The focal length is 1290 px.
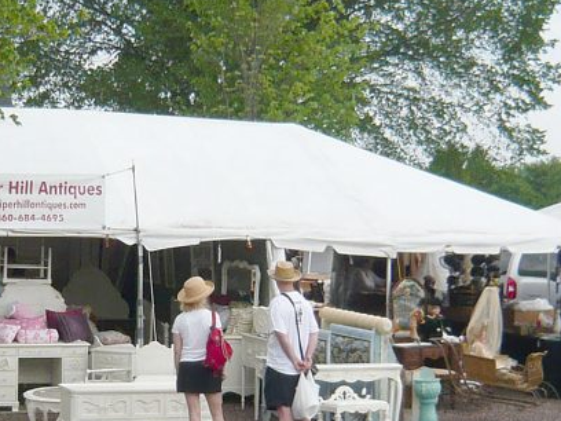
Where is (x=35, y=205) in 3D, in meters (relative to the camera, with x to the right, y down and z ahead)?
(-2.69, -0.05, 14.00)

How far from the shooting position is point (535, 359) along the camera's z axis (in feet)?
48.6

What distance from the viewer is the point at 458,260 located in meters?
25.8

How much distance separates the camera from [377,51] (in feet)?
112

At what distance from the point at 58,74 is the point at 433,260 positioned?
14417 millimetres

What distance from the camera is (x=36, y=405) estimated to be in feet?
41.7

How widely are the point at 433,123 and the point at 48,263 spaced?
20.0 m

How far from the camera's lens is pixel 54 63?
106 feet

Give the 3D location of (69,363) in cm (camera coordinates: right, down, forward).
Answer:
(-237, 172, 1440)

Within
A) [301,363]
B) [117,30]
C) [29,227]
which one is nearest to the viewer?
[301,363]

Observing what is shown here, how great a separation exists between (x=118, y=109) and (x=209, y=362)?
21.0 metres

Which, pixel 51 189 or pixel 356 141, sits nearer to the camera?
pixel 51 189

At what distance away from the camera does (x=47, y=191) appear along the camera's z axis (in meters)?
14.0

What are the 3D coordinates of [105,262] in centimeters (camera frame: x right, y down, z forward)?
(-283, 83, 2071)

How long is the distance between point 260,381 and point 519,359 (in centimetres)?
530

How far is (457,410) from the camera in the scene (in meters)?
15.5

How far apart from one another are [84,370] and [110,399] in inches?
96.7

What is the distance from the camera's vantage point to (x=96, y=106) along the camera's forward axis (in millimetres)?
32195

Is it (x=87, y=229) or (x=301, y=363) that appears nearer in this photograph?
(x=301, y=363)

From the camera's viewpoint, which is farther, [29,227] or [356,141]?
[356,141]

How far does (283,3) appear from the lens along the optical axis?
24.9m

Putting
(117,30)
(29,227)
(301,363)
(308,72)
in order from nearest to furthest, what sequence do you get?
(301,363) → (29,227) → (308,72) → (117,30)

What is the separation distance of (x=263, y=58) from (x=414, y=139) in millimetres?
10191
